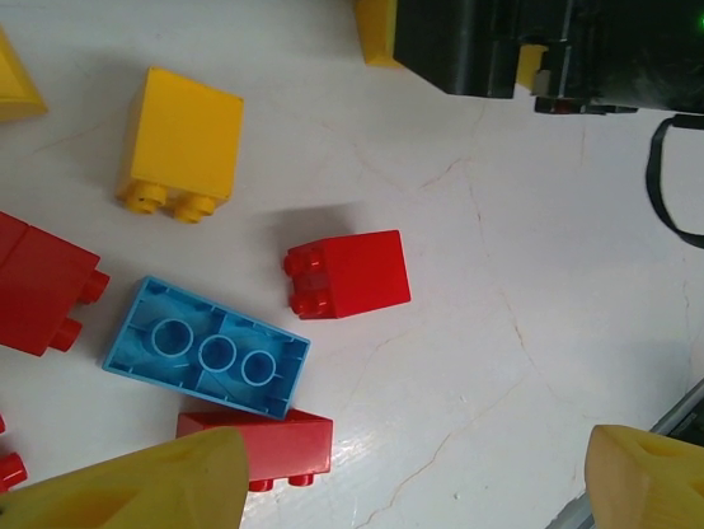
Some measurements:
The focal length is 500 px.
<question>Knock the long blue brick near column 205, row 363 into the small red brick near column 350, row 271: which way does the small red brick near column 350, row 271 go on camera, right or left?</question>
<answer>right</answer>
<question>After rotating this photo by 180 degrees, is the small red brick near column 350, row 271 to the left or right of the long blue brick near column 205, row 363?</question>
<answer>left</answer>
